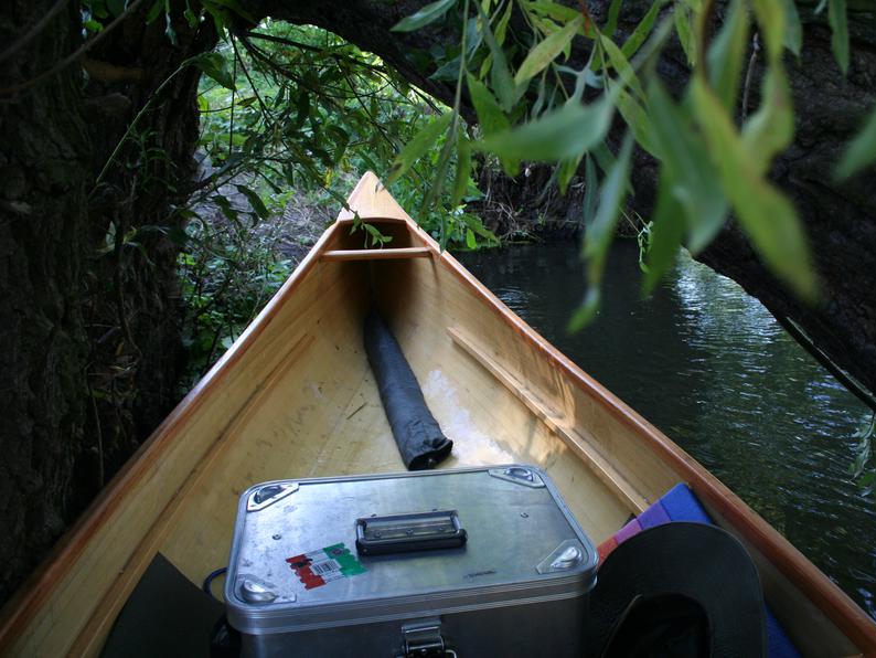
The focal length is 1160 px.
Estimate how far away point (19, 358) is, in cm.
117.3
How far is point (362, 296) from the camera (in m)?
2.503
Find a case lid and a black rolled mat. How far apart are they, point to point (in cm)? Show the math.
Case lid: pixel (401, 548), depth ≈ 122.8 cm
Black rolled mat: pixel (403, 400), depth ≈ 206.0 cm
Difference across the image ≈ 12.2 cm
Depth difference = 206.0 − 122.8 = 83.2 cm
Distance = √(difference across the image² + depth difference²) = √(12.2² + 83.2²) = 84.1 cm
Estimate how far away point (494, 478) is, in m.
1.391
